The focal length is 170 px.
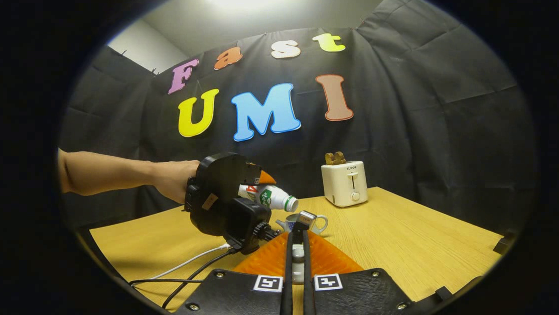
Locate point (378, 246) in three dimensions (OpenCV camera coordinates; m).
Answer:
(0.163, 0.170, 0.190)

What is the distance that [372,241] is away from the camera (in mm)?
212

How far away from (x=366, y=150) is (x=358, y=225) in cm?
52.1

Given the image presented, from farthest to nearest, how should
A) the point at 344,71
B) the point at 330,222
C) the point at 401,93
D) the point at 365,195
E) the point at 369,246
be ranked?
the point at 344,71
the point at 401,93
the point at 365,195
the point at 330,222
the point at 369,246

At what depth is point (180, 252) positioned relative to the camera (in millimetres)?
247

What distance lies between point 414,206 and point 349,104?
0.648 m

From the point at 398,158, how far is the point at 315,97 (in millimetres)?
543

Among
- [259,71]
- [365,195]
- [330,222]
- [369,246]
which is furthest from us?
[259,71]

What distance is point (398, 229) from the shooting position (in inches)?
8.54

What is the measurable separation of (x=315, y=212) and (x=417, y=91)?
0.773 m

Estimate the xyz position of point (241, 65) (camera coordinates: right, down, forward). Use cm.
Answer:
(-26.4, -69.3, 86.9)

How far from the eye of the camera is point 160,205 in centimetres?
81.6

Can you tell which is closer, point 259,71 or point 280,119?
point 280,119

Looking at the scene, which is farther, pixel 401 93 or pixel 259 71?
pixel 259 71

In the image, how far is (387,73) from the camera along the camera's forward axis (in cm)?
59.7

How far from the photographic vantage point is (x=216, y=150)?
79.2 cm

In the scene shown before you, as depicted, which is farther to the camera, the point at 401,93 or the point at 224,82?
the point at 224,82

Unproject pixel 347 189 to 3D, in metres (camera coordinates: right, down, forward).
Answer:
(0.219, 0.115, 0.468)

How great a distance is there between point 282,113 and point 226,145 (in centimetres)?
34.1

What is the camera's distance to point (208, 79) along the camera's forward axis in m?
0.874

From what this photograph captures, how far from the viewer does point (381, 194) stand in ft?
1.700

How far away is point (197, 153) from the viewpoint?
80.2 centimetres

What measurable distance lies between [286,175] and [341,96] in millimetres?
553
